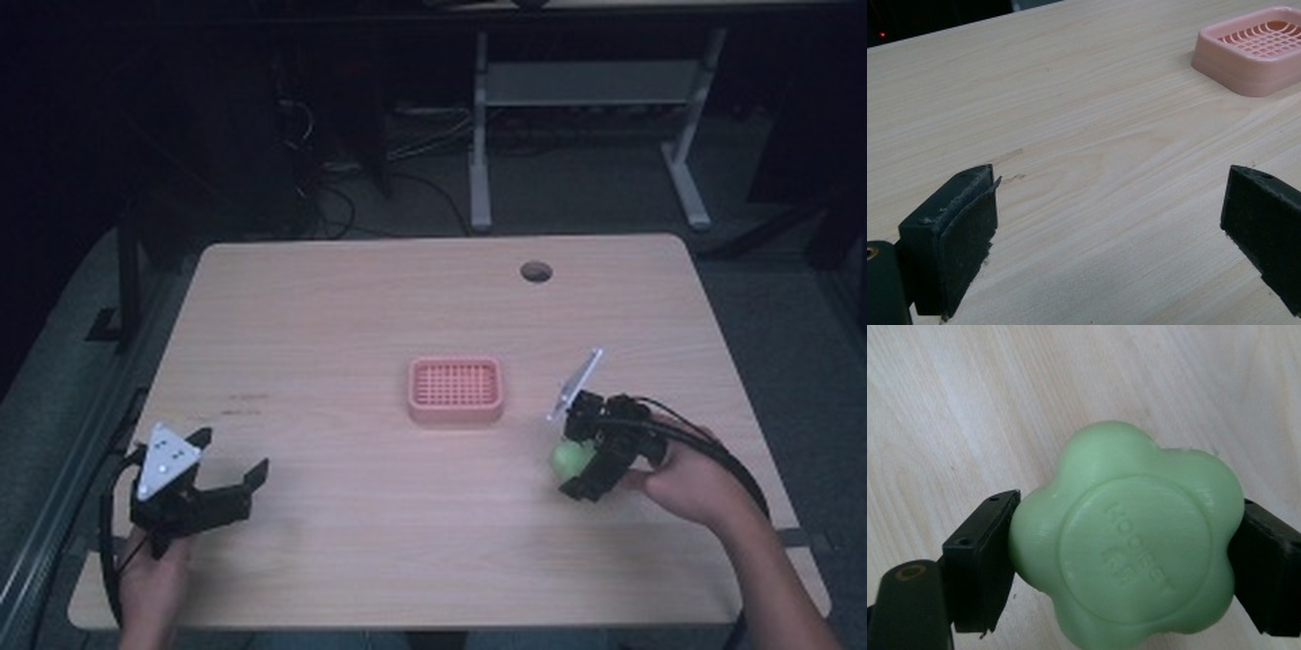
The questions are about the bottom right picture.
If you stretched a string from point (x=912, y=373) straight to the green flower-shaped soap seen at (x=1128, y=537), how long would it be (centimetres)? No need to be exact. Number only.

14

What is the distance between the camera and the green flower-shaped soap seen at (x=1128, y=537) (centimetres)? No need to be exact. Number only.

7

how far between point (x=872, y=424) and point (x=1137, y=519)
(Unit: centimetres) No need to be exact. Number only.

14

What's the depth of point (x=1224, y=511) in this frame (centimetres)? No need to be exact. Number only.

7

